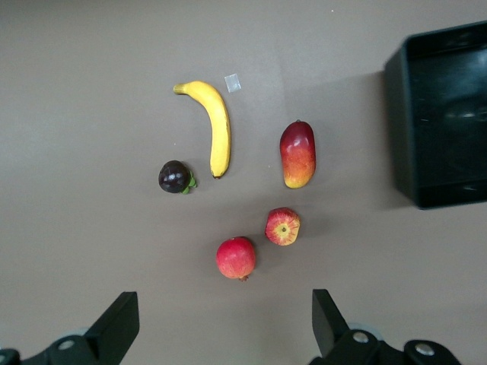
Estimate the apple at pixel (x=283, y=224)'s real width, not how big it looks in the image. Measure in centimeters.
approx. 5.9 cm
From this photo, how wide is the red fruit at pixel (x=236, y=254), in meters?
approx. 0.074 m
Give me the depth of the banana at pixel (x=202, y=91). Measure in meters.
approx. 0.532 m
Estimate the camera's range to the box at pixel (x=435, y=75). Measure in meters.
approx. 0.518 m
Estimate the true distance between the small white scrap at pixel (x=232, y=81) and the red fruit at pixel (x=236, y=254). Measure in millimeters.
approx. 324 mm
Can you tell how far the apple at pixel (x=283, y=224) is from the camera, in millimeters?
approx. 536 mm
